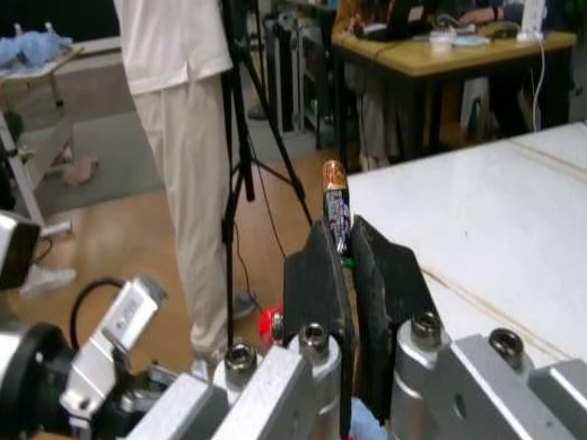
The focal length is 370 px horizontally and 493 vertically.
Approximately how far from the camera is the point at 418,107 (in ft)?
4.794

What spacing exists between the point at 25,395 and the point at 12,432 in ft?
0.069

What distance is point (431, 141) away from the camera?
99.47 inches

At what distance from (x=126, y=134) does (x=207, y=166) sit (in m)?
3.006

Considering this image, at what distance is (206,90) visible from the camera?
1.065 meters

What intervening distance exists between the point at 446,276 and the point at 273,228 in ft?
5.246

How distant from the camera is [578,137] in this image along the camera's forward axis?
2.351 feet

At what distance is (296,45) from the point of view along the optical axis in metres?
3.114

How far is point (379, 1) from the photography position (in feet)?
7.327

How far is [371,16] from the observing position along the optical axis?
2236 millimetres

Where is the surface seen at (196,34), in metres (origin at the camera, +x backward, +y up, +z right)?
(-1.008, 0.376, -0.261)

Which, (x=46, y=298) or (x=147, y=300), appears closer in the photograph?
(x=147, y=300)

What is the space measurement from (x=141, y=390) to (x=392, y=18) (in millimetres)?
1841

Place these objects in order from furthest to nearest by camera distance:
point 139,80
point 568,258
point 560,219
point 139,80
point 560,219
point 568,258

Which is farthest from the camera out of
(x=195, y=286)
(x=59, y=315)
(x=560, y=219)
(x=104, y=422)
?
(x=59, y=315)

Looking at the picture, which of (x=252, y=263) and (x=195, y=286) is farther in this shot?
(x=252, y=263)

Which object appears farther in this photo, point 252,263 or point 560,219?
point 252,263

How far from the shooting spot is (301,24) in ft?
10.556

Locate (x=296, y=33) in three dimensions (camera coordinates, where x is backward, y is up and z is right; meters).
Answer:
(-3.099, 1.168, 0.024)

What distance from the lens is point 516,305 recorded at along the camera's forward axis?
0.405 metres

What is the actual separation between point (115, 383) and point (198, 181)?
913 millimetres

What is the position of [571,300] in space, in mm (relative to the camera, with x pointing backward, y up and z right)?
(-398, -68, 313)

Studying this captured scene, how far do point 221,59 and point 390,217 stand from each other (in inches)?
26.44
